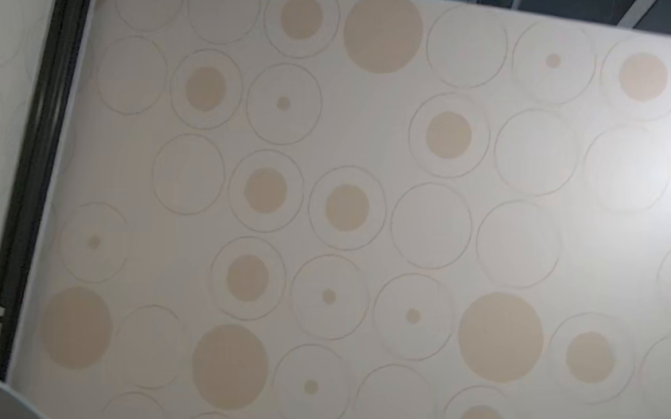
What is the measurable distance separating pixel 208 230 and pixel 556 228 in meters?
0.456

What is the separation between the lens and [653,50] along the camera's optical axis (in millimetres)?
662

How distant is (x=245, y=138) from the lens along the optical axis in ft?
2.442

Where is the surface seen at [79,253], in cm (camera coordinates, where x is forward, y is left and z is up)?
(76.7, 35.0, -6.0)

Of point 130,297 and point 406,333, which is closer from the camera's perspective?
point 406,333

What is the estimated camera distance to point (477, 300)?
663 mm

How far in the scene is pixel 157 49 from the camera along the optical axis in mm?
784

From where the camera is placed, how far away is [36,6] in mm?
768

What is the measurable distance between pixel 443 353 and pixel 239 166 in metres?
0.357

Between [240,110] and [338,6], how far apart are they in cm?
18.6

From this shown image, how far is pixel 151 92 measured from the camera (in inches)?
30.61

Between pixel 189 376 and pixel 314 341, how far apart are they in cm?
17.6

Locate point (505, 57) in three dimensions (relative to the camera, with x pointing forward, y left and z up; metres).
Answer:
(0.694, -0.222, 0.182)

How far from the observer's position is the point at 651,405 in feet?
2.006

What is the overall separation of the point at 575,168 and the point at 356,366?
36.5 cm

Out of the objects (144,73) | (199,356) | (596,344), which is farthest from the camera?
(144,73)

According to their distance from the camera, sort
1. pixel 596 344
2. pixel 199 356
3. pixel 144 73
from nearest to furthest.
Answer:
pixel 596 344
pixel 199 356
pixel 144 73

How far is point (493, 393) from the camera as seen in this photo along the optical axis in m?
0.646

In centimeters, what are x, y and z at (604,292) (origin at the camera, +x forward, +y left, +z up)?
(63.7, -33.6, -9.8)

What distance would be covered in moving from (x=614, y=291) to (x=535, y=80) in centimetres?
27.0

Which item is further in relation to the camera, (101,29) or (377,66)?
(101,29)

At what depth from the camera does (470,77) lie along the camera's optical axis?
69.9 centimetres
